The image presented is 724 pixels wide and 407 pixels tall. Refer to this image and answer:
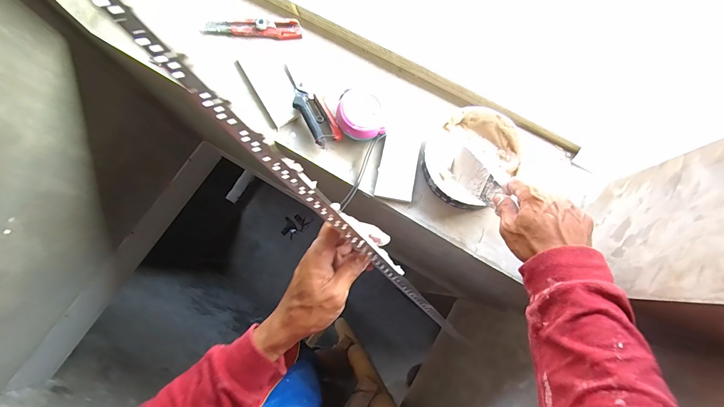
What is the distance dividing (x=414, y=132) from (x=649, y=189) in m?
0.294

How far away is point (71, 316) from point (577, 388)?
134.3cm

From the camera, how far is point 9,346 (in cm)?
88.7

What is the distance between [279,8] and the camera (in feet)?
2.879

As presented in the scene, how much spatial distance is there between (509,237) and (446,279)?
0.549m

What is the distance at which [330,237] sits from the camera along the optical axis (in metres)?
0.332

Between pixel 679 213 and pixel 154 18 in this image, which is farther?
pixel 154 18

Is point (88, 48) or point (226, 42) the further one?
point (88, 48)

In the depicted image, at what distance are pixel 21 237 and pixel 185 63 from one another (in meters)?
0.916

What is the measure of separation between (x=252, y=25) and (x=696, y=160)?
2.101ft

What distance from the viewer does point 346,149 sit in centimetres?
52.8

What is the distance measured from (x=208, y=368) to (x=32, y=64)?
0.676m

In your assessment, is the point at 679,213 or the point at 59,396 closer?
the point at 679,213

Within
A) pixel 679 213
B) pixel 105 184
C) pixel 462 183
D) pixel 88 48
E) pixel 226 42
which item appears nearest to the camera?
pixel 679 213

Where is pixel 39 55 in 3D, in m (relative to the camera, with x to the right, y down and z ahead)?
(-0.586, -0.269, 0.601)

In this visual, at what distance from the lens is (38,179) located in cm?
72.2

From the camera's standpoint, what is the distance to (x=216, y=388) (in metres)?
0.305

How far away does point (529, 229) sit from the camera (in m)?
0.341

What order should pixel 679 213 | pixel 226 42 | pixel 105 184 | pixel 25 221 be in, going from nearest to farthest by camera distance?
pixel 679 213 < pixel 226 42 < pixel 25 221 < pixel 105 184

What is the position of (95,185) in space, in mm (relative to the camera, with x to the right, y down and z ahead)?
(-694, -47, 862)

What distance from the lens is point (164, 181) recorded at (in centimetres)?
106.3

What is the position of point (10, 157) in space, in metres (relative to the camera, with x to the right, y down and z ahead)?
(-0.686, -0.089, 0.645)

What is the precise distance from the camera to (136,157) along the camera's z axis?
2.965 ft
